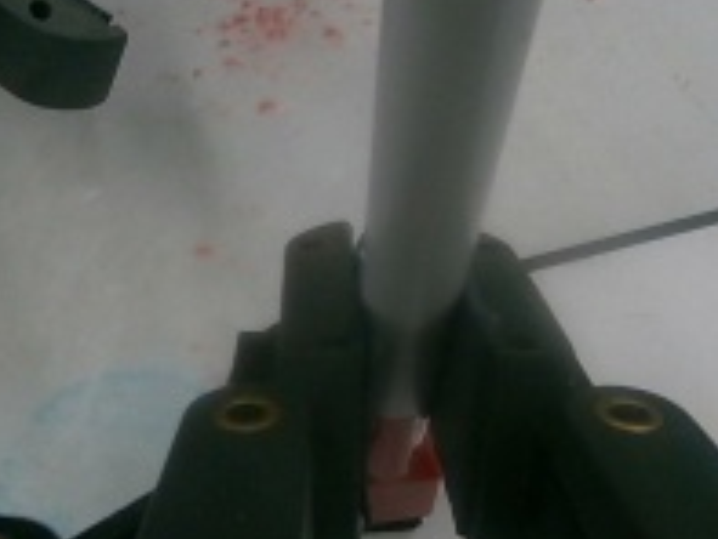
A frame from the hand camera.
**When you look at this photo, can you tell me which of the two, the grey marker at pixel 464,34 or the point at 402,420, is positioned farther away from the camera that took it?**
The point at 402,420

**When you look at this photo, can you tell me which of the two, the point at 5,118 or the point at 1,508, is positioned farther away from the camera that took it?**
The point at 5,118

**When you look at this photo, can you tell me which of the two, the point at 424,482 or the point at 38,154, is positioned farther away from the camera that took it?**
The point at 38,154

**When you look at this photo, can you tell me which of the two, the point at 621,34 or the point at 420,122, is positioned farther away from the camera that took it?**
The point at 621,34

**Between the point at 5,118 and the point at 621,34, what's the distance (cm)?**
16.1 cm

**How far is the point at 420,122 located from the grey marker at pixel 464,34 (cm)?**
0.9 cm

